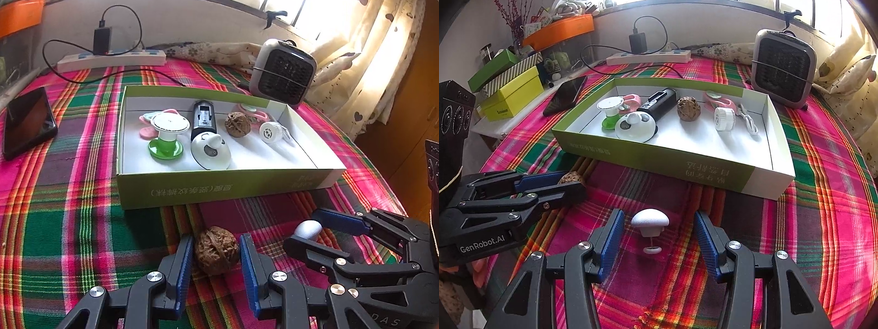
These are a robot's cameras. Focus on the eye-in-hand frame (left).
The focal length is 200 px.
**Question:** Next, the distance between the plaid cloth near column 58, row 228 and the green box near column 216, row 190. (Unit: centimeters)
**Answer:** Approx. 12cm.

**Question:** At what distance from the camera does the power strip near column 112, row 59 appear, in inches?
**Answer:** Approx. 12in.

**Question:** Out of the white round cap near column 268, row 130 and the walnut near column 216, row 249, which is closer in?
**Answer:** The walnut.

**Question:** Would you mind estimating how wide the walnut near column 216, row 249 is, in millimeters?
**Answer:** Approx. 27mm.

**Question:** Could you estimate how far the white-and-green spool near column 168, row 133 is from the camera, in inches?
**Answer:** Approx. 6in.

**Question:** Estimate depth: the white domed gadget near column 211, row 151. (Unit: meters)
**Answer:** Approx. 0.17m.

